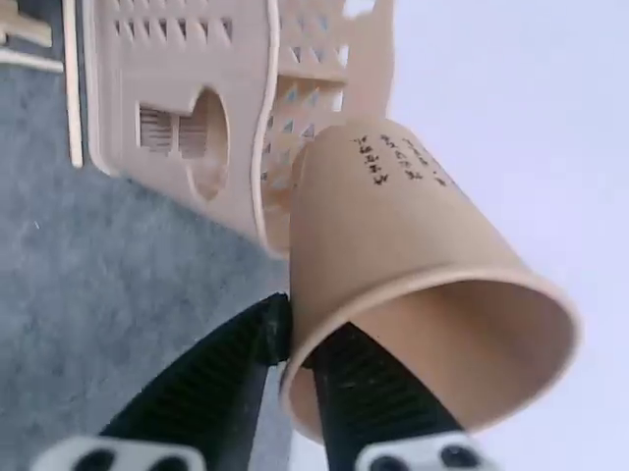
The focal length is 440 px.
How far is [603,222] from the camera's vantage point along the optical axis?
11.65 inches

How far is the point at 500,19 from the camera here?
31.7cm

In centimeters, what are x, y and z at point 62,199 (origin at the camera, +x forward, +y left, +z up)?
(26.3, 15.4, 2.1)

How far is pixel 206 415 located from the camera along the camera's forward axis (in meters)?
0.09

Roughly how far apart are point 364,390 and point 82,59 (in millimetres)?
237

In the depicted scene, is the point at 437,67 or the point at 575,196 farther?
the point at 437,67

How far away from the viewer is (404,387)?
0.316ft

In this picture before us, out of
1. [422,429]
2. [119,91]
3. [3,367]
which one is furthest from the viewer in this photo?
[3,367]

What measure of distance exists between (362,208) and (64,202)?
0.707 feet

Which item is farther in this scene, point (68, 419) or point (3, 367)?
point (68, 419)

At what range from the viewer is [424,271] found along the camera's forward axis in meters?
0.10

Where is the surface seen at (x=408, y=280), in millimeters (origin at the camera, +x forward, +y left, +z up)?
(97, -18, -10)

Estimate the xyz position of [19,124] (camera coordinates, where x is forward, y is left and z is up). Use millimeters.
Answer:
(234, 161, 59)

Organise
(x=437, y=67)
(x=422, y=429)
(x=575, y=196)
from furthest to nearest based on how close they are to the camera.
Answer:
1. (x=437, y=67)
2. (x=575, y=196)
3. (x=422, y=429)

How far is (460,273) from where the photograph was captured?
96mm

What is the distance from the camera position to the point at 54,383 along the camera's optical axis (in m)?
0.29

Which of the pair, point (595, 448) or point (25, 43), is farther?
point (595, 448)

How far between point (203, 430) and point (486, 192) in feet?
0.99

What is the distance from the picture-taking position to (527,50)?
309 mm

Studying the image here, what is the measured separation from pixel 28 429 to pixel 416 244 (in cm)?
31.0

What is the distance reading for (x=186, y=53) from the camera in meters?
0.18

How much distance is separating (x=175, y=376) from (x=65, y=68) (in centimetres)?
21.8

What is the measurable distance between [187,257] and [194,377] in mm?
260
